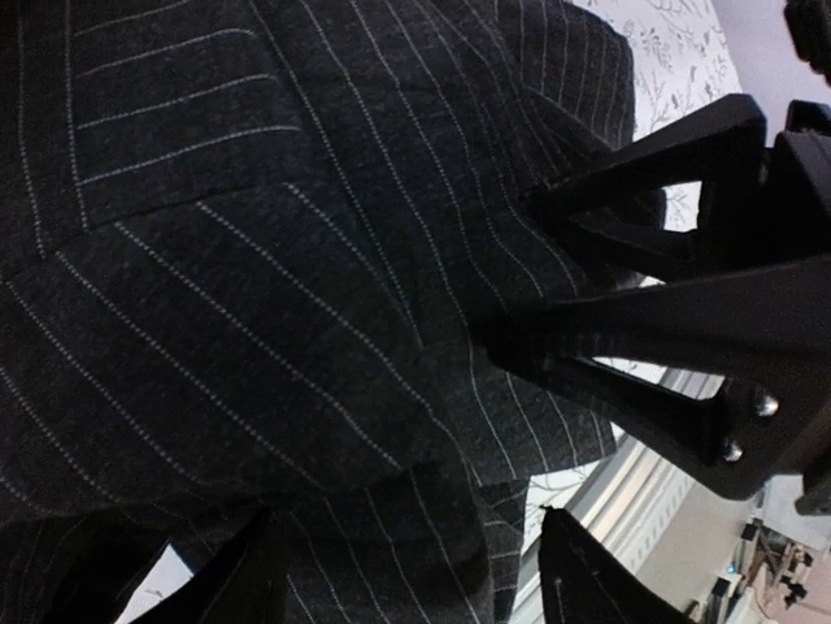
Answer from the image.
**Tell me the up/down offset of the cloth at (264, 224) relative to the end effector's line of sight in the wrist image.**
About 6.9 cm up.

**Which way is the cloth at (264, 224) from the gripper, left or right?**
Left for the cloth at (264, 224).

**What's the along-axis gap between the gripper tips and the cloth at (264, 224)?**
About 0.7 cm, forward only.

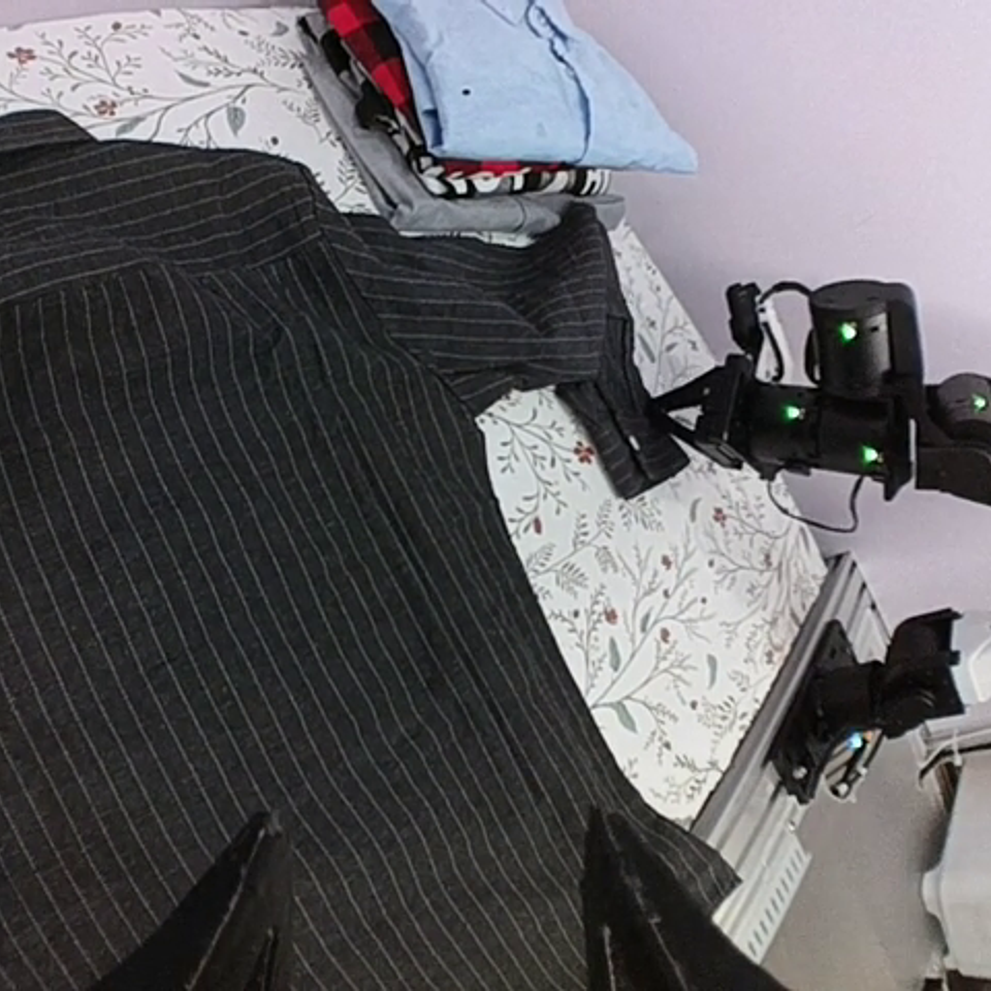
**Which way is the cloth at (149, 566) from the gripper, left or right?**
Left for the cloth at (149, 566).

**What's the along-axis gap between the gripper tips and the cloth at (149, 566)?**
About 18.5 cm, forward only.

